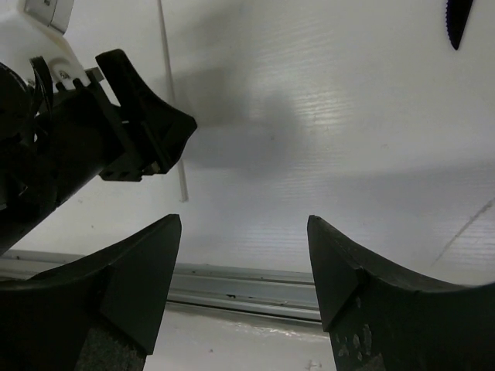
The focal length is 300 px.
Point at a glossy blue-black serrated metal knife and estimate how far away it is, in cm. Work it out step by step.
Location: (454, 15)
Endpoints: (446, 19), (464, 25)
Apparent span = sqrt((464 - 446)^2 + (25 - 19)^2) = 19 px
True span ≈ 1.3 cm
Distance = focal length * true span / apparent span = 300 * 1.3 / 19 = 20.5 cm
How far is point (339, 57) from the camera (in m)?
0.25
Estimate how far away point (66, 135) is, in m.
0.20
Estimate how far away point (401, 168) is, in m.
0.24
